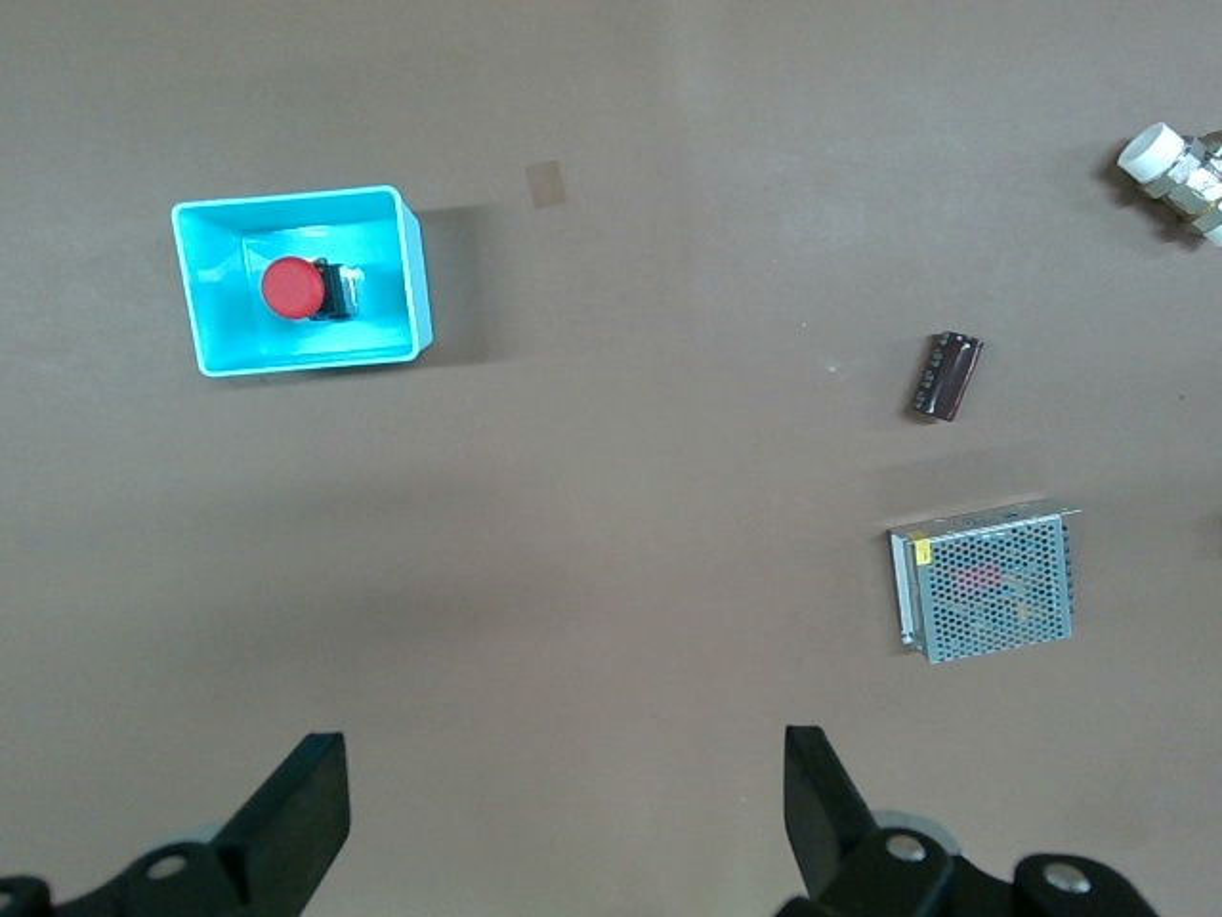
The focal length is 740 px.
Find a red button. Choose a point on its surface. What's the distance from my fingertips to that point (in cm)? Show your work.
Where the fingertips would meet: at (570, 746), depth ≈ 16.4 cm
Red button: at (294, 291), depth ≈ 46.2 cm
Forward = object depth − fingertip depth = 46.2 − 16.4 = 29.8 cm
Right of the fingertips ≈ -19.2 cm
Down from the fingertips ≈ -17.2 cm
Straight-line distance = √(forward² + right² + down²) = √(29.8² + (-19.2)² + (-17.2)²) = 39.4 cm
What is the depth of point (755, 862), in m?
0.628
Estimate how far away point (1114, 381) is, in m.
0.554
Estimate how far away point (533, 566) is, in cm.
57.7
